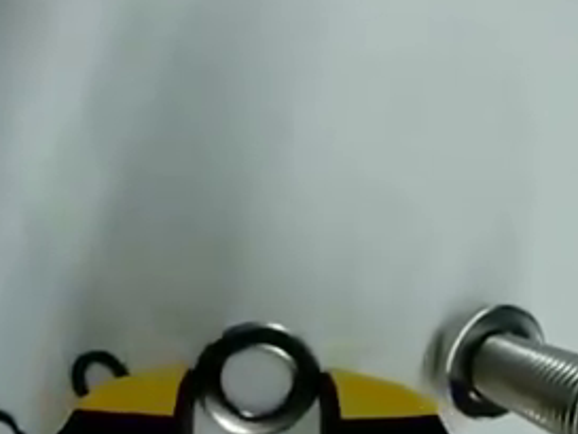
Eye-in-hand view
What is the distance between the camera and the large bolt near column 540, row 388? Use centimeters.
8.6 centimeters
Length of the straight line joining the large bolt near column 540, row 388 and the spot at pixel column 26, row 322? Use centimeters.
14.5 centimeters
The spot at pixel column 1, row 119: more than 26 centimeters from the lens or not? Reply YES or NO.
NO
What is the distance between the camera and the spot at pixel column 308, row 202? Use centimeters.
13.3 centimeters
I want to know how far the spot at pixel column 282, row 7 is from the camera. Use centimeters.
13.7 centimeters
